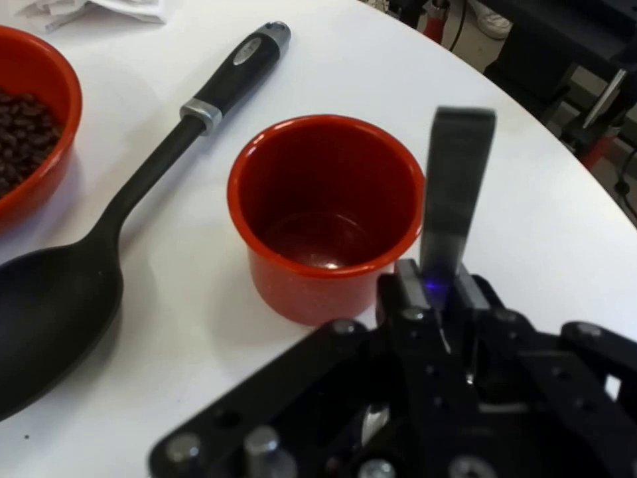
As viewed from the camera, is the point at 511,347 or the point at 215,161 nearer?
the point at 511,347

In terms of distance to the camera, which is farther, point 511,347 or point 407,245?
point 407,245

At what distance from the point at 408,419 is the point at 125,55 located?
1.241ft

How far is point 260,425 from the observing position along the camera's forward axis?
0.088m

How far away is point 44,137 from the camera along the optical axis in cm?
31.2

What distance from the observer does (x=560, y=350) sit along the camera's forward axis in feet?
0.377

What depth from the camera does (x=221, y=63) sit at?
0.382 meters

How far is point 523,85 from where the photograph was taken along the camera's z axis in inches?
16.41

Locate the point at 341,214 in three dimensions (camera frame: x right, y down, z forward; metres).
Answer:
(0.015, -0.015, 0.308)

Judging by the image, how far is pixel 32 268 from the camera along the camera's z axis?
0.863 ft

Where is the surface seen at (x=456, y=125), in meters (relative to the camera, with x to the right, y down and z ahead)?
(0.037, -0.030, 0.128)

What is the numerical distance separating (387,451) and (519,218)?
0.874 ft

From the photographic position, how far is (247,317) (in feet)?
0.914

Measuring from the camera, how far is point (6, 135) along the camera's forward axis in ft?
1.043

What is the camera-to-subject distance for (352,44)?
1.312 feet

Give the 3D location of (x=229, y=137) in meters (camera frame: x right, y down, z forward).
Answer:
(-0.063, -0.072, 0.346)

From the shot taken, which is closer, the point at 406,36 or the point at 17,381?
the point at 17,381

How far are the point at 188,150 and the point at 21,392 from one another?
180mm

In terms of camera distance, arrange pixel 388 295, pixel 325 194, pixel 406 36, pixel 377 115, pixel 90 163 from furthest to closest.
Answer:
1. pixel 406 36
2. pixel 377 115
3. pixel 90 163
4. pixel 325 194
5. pixel 388 295

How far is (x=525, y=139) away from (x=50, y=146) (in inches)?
12.69

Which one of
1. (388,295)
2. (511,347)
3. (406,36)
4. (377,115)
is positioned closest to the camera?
(511,347)

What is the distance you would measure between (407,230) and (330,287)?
51mm

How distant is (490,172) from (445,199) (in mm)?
216
